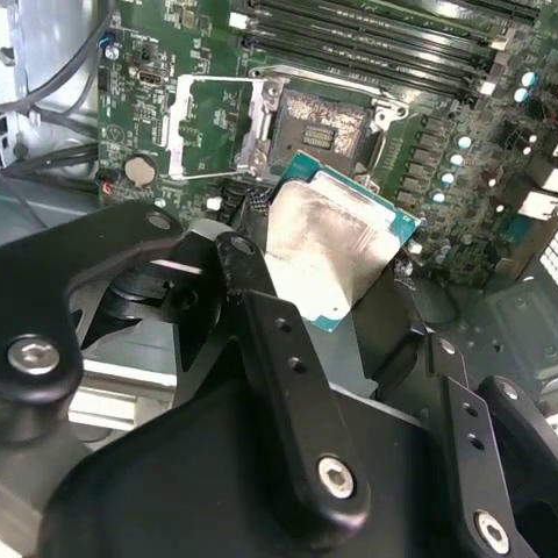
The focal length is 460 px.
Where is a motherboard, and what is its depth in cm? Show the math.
Pixel: (429, 99)
Edge pixels: (99, 142), (557, 142)
Size in pixels = 557 - 99 = 458 px
Actual size ~ 29.9 cm
Distance = focal length * actual size / size in pixels = 460 * 29.9 / 458 = 30.0 cm
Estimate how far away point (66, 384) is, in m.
0.06
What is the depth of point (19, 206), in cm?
32.4
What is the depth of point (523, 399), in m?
0.11
